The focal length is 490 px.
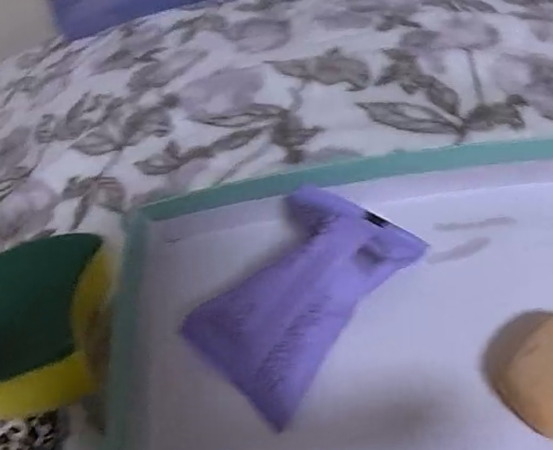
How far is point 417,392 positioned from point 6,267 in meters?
0.212

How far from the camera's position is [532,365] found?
15.6 cm

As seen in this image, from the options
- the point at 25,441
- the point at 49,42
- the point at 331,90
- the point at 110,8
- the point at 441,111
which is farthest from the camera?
the point at 49,42

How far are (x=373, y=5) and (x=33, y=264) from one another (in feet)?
0.984

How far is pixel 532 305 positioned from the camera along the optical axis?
0.610 feet

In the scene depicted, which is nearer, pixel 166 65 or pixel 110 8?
pixel 166 65

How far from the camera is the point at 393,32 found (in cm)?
33.0

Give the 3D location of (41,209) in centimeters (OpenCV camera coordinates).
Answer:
(-16.9, -1.8, 32.2)

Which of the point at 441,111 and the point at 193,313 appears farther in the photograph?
the point at 441,111

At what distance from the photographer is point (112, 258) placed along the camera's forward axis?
0.889ft

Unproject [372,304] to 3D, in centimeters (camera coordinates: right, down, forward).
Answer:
(4.1, 3.4, 20.7)

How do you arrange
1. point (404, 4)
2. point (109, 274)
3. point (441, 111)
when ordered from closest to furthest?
point (109, 274)
point (441, 111)
point (404, 4)

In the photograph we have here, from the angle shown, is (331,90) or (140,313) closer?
(140,313)

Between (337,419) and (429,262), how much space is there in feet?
0.265

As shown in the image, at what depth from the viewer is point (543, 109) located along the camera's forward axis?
0.836ft

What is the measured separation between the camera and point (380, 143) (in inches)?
10.46

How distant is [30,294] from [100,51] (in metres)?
0.309

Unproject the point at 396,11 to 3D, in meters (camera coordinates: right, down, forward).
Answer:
(0.081, -0.167, 0.346)

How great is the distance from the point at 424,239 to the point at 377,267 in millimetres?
42

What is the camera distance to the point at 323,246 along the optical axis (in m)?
0.192

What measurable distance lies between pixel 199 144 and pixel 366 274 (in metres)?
0.161

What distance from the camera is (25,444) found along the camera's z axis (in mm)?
182

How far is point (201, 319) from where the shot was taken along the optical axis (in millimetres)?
206
